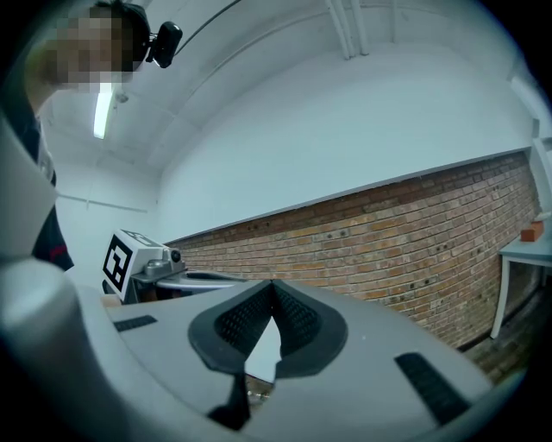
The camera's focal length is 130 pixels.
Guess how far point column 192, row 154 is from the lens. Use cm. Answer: 160.4 cm
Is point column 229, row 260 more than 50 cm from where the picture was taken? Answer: yep
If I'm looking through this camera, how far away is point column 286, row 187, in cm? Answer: 83.7 cm
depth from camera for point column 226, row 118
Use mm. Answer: 1335 mm
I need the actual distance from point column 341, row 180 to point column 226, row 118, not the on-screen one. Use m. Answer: 1.560 m
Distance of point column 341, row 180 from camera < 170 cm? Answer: yep
